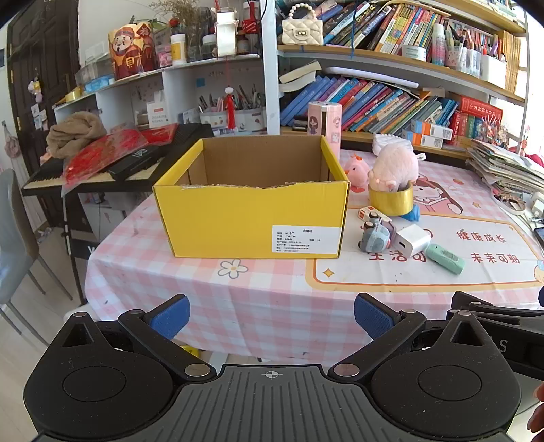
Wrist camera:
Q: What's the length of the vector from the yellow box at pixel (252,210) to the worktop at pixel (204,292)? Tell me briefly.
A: Approximately 128 mm.
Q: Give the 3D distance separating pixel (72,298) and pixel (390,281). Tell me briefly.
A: Straight line: 1640 mm.
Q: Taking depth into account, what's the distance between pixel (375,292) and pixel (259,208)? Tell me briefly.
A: About 177 mm, straight-line.
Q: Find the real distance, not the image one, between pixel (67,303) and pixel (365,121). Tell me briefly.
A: Roughly 1789 mm in a straight line.
